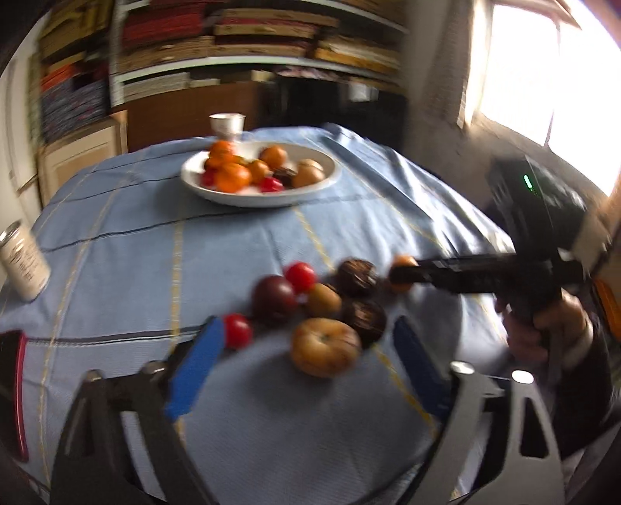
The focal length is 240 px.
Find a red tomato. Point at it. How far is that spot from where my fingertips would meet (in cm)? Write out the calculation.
Where the fingertips would meet: at (306, 318), depth: about 13.1 cm
Red tomato: at (300, 274), depth: about 20.3 cm
Forward = object depth - fingertip depth = 20.3 - 13.1 = 7.2 cm
Right of the fingertips: about -0.5 cm
Down from the fingertips: about -1.9 cm
Distance = sqrt(forward^2 + right^2 + down^2) = sqrt(7.2^2 + (-0.5)^2 + (-1.9)^2) = 7.5 cm
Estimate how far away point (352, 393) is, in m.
0.15
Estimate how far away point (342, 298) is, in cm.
21.6
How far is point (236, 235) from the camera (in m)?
0.27
